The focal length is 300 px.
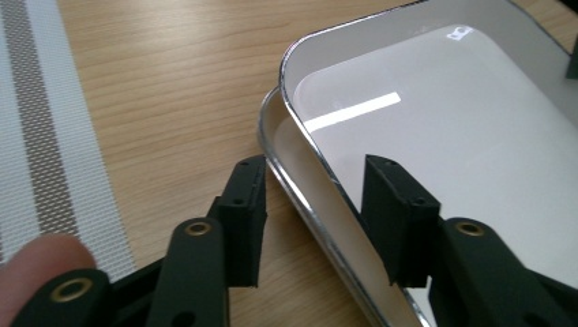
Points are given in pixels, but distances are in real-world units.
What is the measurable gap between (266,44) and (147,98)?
8.2 cm

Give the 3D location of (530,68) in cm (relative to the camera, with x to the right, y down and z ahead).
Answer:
(14.2, -5.6, 17.3)

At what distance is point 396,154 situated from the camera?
146 millimetres

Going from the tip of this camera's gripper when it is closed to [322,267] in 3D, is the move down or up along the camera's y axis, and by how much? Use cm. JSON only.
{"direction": "down", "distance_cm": 3.6}

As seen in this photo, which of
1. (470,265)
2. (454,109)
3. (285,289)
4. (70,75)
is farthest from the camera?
(454,109)

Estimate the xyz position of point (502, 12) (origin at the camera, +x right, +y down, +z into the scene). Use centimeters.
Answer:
(12.5, -8.9, 17.3)

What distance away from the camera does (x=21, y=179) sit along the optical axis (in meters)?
0.116

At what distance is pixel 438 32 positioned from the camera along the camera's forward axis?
0.185m

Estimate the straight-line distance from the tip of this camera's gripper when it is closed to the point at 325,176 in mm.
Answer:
19

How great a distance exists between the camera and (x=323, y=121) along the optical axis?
0.147 m

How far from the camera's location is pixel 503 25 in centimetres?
17.5

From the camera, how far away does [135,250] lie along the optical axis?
11.2 cm

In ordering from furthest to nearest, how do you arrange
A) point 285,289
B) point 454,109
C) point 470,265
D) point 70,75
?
point 454,109, point 70,75, point 285,289, point 470,265

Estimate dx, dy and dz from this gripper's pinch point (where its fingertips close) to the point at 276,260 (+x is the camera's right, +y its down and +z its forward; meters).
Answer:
(-0.015, 0.033, 0.008)

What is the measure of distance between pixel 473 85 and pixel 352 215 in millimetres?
139

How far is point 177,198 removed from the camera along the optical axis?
0.125m

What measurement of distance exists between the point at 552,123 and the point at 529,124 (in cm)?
1.4

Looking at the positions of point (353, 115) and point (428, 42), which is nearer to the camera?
point (353, 115)

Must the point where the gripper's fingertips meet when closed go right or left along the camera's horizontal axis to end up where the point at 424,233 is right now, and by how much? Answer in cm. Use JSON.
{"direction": "right", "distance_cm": 2.3}

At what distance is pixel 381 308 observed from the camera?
88 millimetres

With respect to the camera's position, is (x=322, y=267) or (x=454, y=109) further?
(x=454, y=109)

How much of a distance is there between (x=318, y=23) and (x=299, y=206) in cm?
16.0

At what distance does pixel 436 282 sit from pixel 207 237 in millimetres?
54

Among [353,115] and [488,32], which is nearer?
[353,115]

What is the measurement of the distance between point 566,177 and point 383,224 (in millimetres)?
143

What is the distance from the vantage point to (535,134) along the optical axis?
16.6 centimetres

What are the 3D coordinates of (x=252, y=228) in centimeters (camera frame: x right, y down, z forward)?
(-0.9, 1.6, 7.2)
